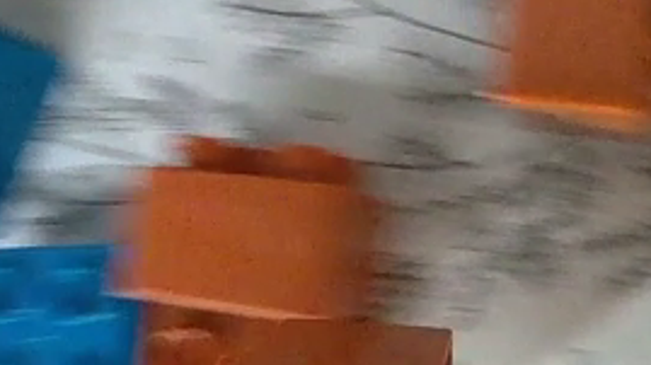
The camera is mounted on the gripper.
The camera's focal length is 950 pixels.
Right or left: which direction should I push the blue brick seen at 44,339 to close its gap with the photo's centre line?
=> Right
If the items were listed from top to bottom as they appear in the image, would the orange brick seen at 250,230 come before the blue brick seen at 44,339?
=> Yes
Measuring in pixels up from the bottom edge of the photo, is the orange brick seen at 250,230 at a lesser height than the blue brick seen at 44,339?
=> No
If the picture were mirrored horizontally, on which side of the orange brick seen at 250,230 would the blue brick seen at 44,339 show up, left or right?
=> Right
